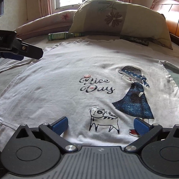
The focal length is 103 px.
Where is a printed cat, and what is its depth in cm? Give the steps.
Location: (103, 119)
Edges: (91, 119), (118, 121)
Span in the image = √((118 - 91)² + (121 - 119)²) = 27 px
True span ≈ 4.2 cm
Distance = focal length × true span / span in the image = 103 × 4.2 / 27 = 16.0 cm
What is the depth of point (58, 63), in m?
0.290
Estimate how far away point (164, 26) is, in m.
0.455
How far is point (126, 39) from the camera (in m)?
0.495
